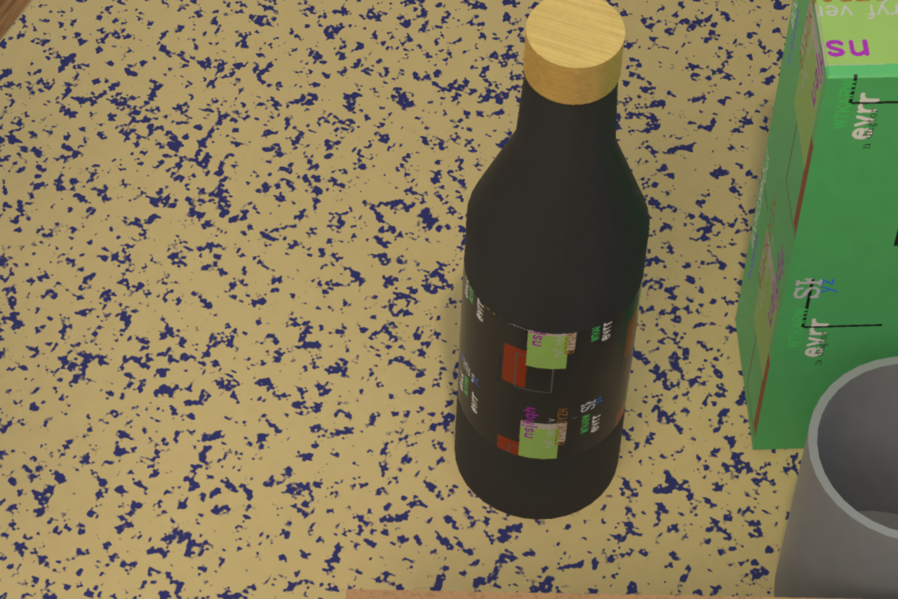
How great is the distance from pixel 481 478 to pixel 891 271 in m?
0.166

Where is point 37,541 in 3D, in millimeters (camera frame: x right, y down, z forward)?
(-146, 86, 1052)

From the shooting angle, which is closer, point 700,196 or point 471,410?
point 471,410

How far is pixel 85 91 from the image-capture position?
1.174 m

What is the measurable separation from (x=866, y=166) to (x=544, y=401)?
0.138 meters

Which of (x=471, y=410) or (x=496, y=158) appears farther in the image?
(x=471, y=410)

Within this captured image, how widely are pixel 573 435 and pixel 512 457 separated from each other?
2.5 centimetres

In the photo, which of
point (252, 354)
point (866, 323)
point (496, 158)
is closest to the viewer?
point (496, 158)

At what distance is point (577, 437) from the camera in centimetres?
102.3

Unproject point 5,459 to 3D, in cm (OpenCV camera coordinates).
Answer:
(-16.0, 5.8, 107.2)

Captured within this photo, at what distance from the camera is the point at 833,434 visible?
1.008 meters

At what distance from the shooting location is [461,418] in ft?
3.437

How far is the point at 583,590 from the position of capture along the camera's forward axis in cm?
104.6

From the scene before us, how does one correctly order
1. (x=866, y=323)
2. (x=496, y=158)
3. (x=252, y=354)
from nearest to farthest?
(x=496, y=158)
(x=866, y=323)
(x=252, y=354)

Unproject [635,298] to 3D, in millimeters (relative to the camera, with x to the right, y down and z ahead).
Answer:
(62, 0, 983)

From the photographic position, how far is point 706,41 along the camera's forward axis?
1198 mm

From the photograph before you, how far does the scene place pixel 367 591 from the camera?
957 millimetres

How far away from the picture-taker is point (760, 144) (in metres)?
1.168

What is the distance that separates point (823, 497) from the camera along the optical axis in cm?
96.2

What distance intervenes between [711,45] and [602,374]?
0.242 metres

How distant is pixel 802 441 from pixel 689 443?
41mm

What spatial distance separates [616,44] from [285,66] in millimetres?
316

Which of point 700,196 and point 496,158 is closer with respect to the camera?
point 496,158
